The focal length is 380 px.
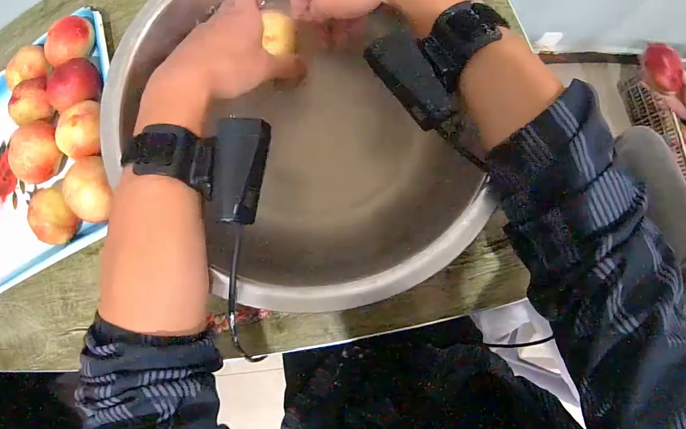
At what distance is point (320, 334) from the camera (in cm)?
35.4

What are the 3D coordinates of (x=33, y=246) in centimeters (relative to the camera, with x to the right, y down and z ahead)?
(-39.0, 3.3, 35.9)

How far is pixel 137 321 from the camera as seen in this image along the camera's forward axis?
198 mm

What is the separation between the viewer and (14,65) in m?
0.329

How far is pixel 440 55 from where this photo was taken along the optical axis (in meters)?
0.233

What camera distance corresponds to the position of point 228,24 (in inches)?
11.01

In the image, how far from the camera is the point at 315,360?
0.467 meters

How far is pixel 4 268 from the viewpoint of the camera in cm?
35.7

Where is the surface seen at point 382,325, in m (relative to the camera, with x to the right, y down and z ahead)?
(0.040, 0.107, 0.355)

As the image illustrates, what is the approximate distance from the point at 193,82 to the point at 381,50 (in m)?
0.136

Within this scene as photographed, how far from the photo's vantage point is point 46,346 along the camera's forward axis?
13.64 inches

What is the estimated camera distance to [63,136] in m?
0.316

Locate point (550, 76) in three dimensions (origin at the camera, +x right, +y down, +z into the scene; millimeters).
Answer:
(138, -91, 209)

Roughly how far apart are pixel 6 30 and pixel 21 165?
0.366m
